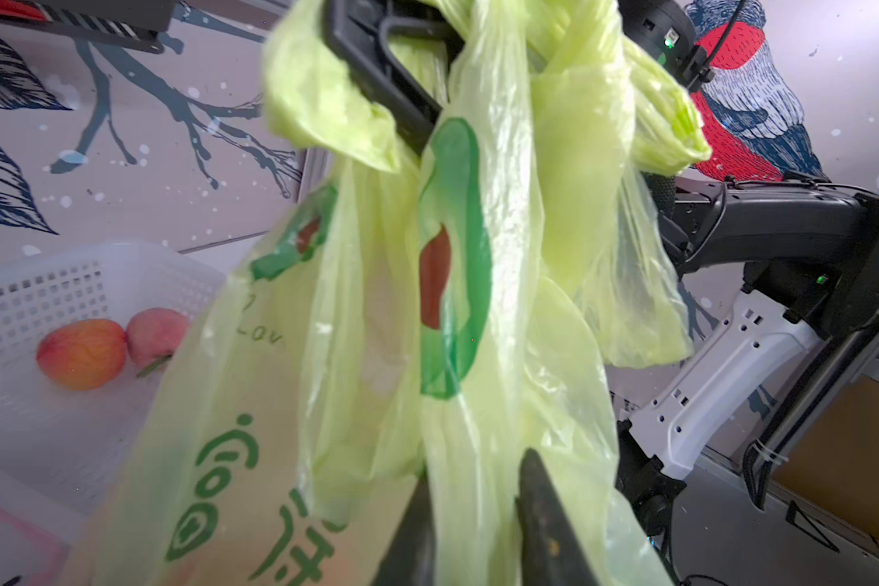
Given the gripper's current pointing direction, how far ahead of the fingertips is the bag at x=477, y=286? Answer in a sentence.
The axial distance from the jaws to the bag at x=477, y=286 is 6mm.
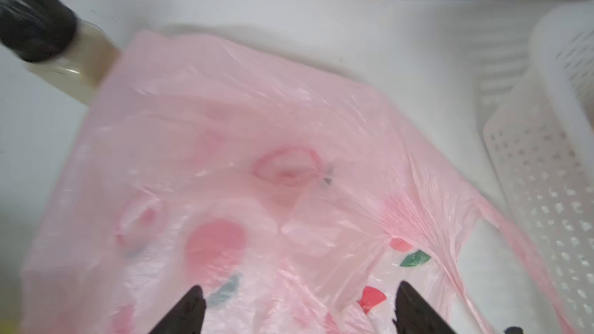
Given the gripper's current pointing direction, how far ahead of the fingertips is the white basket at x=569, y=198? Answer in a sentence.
The axial distance from the jaws to the white basket at x=569, y=198 is 66mm.
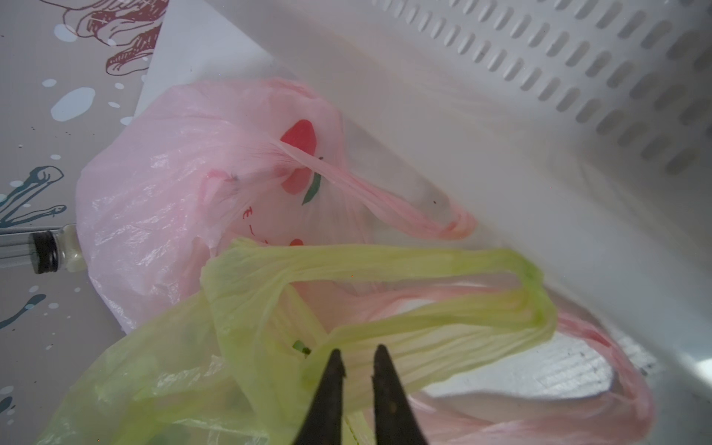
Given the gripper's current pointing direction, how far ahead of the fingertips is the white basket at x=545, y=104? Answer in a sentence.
The axial distance from the jaws to the white basket at x=545, y=104 is 71mm.
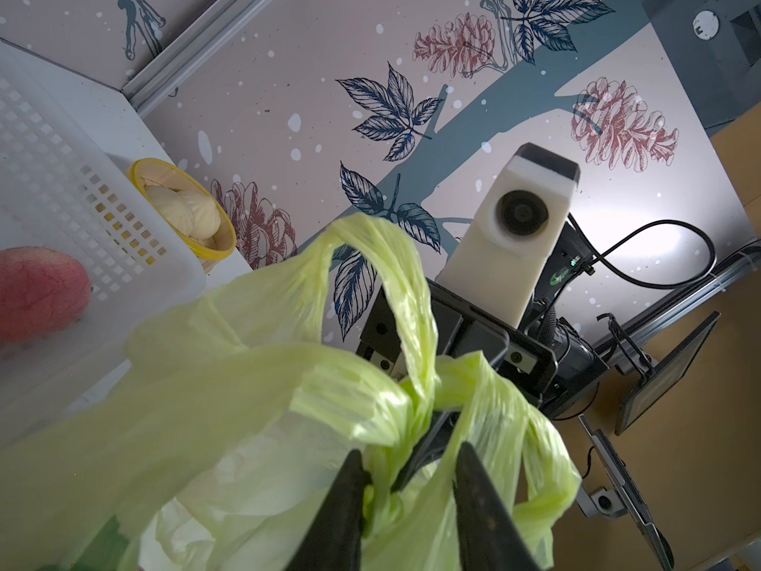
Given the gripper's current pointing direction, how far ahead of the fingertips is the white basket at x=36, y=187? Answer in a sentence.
The axial distance from the jaws to the white basket at x=36, y=187 is 245mm.
